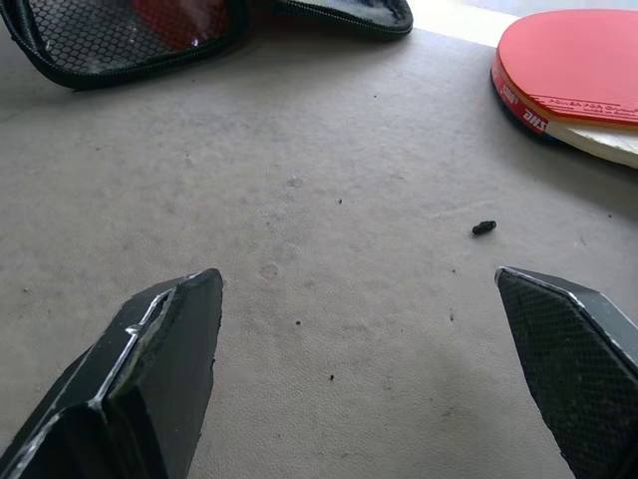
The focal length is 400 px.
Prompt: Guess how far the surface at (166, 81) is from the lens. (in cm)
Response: 19.4

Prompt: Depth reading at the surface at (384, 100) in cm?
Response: 18.6

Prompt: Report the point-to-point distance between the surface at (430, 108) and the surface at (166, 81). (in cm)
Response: 13.0

